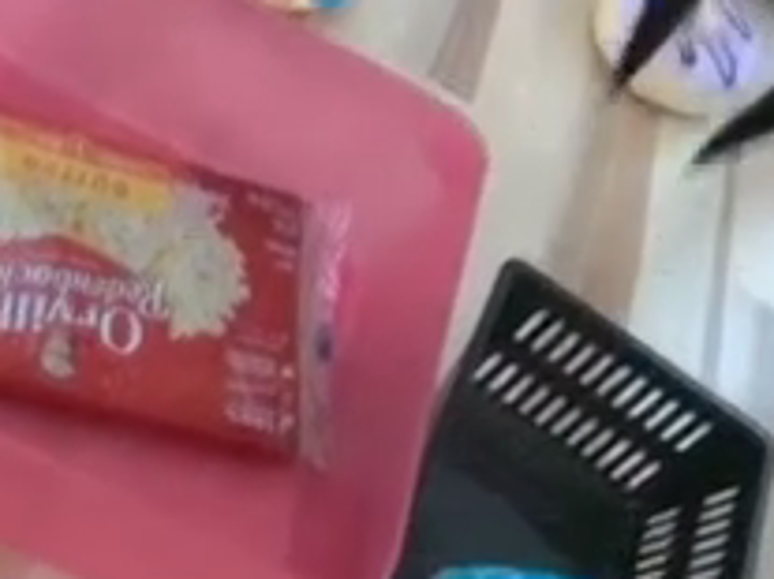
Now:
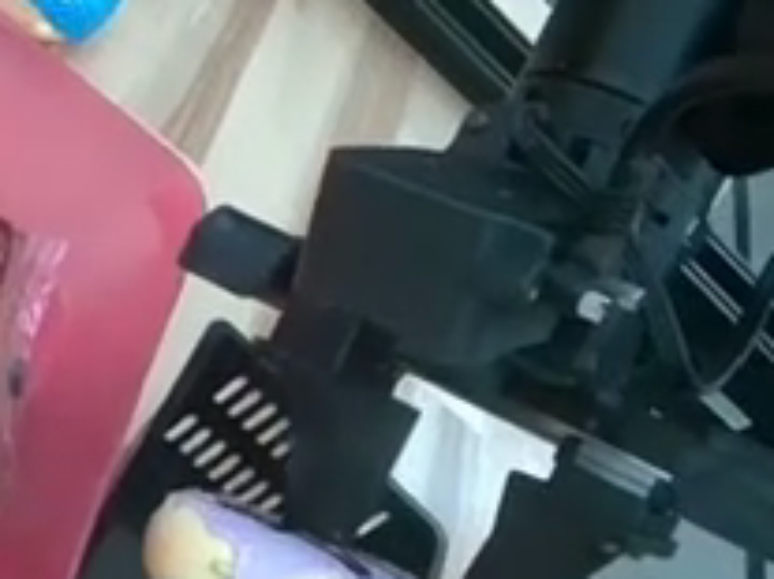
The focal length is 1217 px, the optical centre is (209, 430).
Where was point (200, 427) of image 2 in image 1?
[506, 364]
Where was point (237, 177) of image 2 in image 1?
[509, 109]
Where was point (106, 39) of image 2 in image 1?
out of view
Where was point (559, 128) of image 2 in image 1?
moved
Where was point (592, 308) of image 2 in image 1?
moved
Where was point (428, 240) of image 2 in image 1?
moved
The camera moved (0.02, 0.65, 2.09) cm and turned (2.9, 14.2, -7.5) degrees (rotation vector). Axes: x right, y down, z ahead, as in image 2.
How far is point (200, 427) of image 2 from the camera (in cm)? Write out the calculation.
In image 1: (506, 364)
Lens distortion: small
Corrected for the turn = (506, 364) rotated by (-2.9, -14.2, 7.5) degrees = (201, 446)
Disparity in y = 446 − 427 = 19 px
Pixels from centre = 446 − 430 = 16 px
Depth = (focal length × move down − pixels from centre × move ahead) ÷ disparity = (1217 × 0.65 − 16 × 2.09) ÷ 19 = (791.05 − 33.44) ÷ 19 = 757.61 ÷ 19 = 39.9 cm
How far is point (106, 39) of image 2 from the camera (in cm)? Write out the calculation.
In image 1: out of view, so can't triangulate
Depth by eye ≈ 50.7 cm
